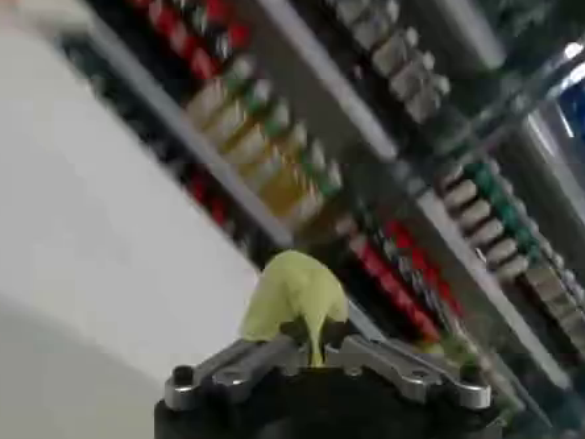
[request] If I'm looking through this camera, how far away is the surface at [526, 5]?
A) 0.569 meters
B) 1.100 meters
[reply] B
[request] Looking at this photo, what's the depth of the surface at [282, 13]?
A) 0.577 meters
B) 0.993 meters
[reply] B
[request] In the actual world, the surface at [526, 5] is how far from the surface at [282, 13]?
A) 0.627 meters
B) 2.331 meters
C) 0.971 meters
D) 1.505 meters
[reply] A
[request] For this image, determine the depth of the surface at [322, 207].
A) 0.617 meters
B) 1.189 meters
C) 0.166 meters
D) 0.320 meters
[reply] B
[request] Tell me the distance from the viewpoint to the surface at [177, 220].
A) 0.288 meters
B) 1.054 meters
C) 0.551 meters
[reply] C
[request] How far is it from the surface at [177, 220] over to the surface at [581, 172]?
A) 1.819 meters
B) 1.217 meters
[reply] B
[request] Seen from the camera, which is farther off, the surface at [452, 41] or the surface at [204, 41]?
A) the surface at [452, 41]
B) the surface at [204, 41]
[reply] A
